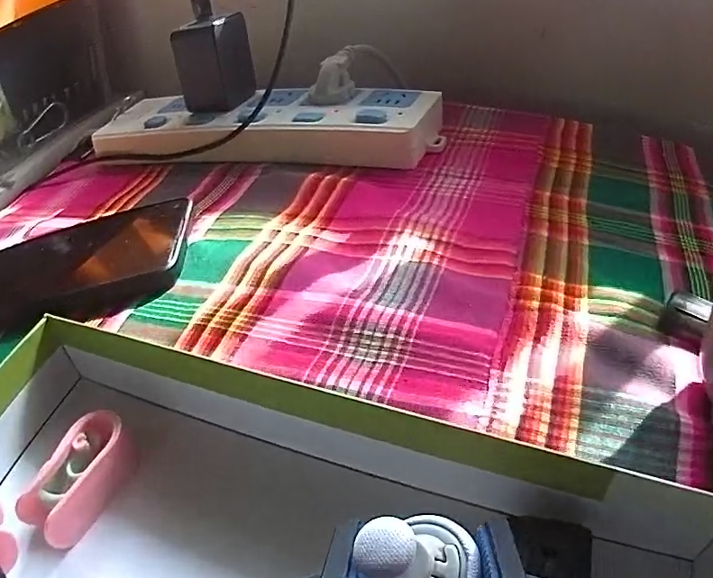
sensor-to-surface at <463, 151> distance (cm) = 34
camera range to the surface at <105, 104> (cm) = 54
the surface at <242, 52> distance to camera (cm) = 37
the surface at <309, 14> depth (cm) = 45
farther item, the surface at <42, 130> vs the surface at <105, 224> = surface at <42, 130>
line length the surface at <105, 104> to the surface at <463, 151> (cm) = 41
depth to the surface at <602, 16> (cm) = 35
